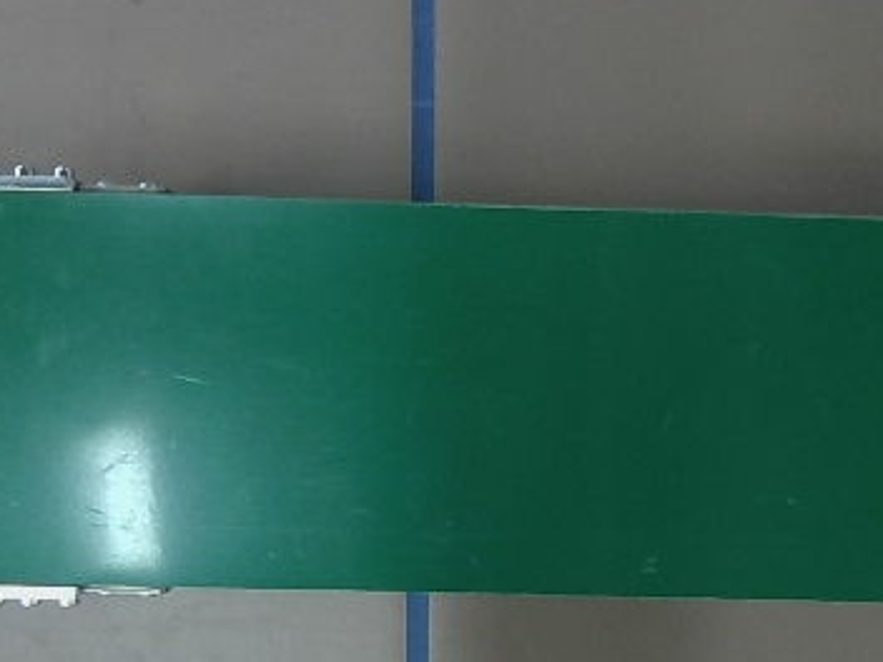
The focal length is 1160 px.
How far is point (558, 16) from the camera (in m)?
0.49
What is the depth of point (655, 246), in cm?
44.0
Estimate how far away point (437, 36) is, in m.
0.49
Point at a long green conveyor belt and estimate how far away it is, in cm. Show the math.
Location: (139, 389)
Endpoints: (546, 591), (552, 209)
Size in pixels = √((552 - 546)² + (591 - 209)²) = 382 px
Physical size ≈ 14.6 cm
Depth = focal length × physical size / size in pixels = 1160 × 14.6 / 382 = 44.3 cm
